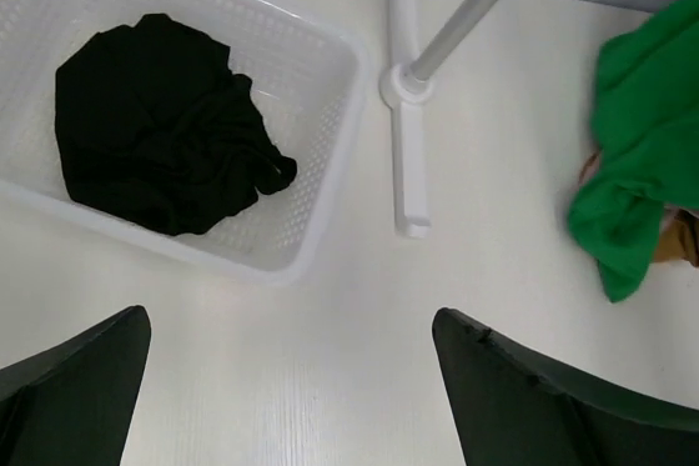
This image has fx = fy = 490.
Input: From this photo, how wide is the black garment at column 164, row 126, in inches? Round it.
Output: Around 8 in
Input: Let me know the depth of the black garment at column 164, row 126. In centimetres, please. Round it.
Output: Around 45 cm
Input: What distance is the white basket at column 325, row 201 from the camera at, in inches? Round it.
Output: Around 17 in
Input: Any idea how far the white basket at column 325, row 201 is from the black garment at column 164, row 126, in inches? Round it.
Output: Around 7 in
